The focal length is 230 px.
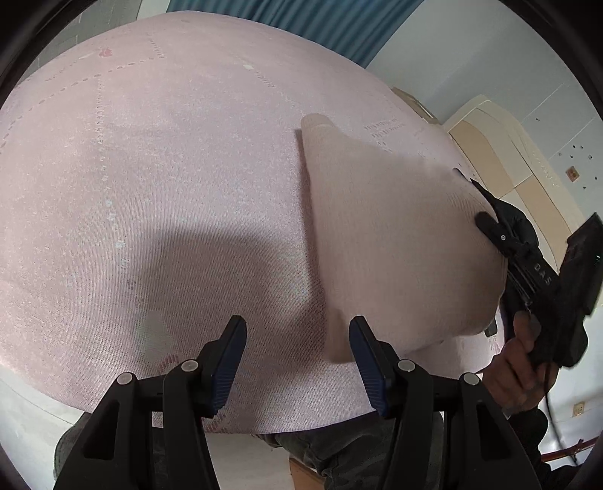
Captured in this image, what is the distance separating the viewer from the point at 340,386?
0.157 m

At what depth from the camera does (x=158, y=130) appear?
180 millimetres

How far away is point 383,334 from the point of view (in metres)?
0.163

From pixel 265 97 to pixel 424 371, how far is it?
369mm

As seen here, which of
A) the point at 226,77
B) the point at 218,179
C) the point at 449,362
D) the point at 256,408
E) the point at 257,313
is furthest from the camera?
the point at 226,77

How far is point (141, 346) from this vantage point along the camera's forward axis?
4.32 inches

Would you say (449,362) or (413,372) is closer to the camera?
(413,372)

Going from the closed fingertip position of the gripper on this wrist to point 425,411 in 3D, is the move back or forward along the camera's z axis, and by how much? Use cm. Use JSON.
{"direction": "back", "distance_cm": 8.0}

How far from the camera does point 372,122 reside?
47.3 centimetres

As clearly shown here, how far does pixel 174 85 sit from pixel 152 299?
29.9 centimetres

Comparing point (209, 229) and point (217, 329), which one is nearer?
point (217, 329)

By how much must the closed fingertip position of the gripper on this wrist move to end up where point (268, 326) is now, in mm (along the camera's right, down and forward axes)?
(-19, 9, 22)

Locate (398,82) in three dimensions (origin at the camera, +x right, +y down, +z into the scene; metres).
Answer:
(0.924, -1.644, 1.508)

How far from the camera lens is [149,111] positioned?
18.5 cm

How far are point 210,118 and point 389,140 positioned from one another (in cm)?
43.1

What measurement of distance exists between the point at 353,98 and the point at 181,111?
51.3 centimetres

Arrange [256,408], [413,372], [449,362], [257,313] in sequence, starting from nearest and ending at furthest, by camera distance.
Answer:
[413,372], [256,408], [257,313], [449,362]

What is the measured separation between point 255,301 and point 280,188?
0.364ft

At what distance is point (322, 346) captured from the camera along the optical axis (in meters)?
0.165

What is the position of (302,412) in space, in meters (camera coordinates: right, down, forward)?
(0.003, 0.104, 0.136)

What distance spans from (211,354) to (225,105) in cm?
28.6

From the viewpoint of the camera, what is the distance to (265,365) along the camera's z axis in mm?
140

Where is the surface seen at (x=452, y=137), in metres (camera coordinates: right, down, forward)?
(1.175, -0.945, 1.283)

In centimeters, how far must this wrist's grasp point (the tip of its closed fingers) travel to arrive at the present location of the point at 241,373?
4.9

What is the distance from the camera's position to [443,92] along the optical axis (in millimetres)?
1393

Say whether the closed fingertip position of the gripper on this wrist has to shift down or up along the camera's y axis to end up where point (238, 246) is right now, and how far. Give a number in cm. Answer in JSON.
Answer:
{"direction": "up", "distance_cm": 4.6}

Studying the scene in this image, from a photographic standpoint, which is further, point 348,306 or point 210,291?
point 348,306
